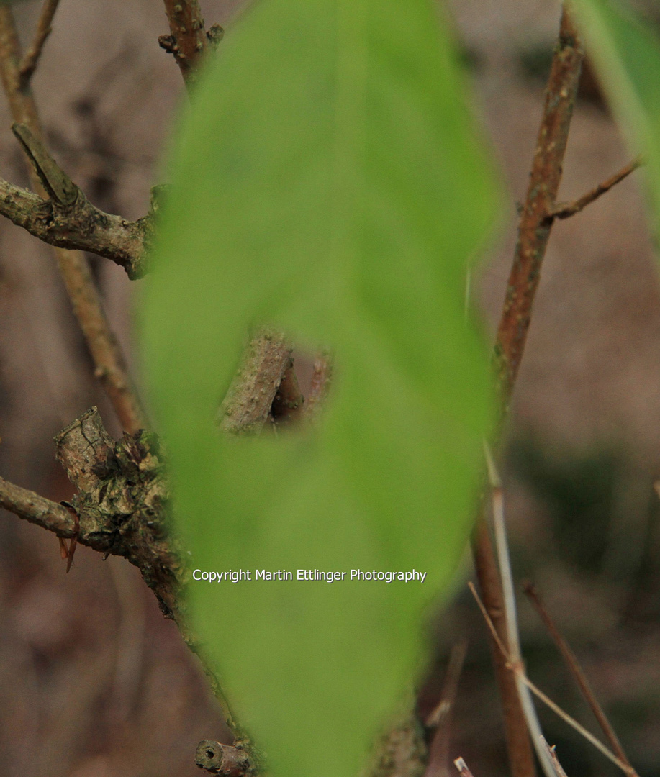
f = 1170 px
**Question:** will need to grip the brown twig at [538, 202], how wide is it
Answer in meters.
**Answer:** 0.010 m.

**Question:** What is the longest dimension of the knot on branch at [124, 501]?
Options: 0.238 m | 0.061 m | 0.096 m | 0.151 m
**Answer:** 0.061 m

